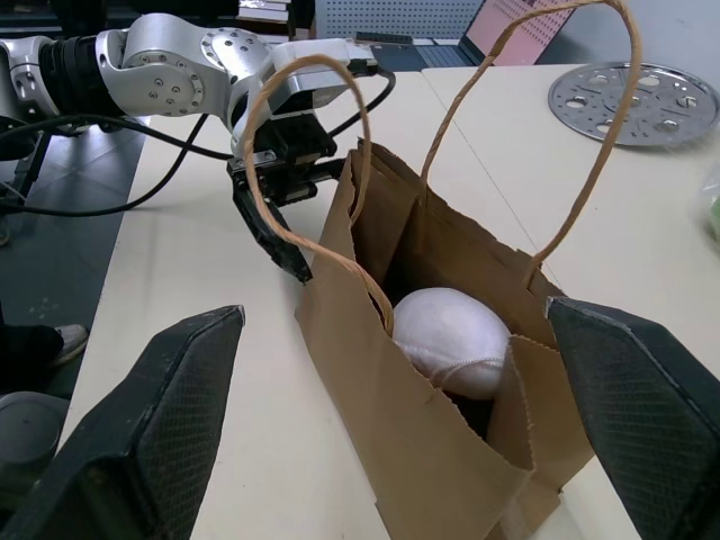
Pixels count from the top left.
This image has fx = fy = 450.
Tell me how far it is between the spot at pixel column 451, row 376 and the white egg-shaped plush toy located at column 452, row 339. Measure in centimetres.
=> 1.8 cm
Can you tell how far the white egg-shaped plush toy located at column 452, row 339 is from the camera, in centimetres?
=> 22.3 cm
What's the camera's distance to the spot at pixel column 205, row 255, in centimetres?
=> 37.4 cm
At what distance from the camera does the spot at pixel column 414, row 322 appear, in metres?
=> 0.238 m
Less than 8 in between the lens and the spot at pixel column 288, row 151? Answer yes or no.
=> no
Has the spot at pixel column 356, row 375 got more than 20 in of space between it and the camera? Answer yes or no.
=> no
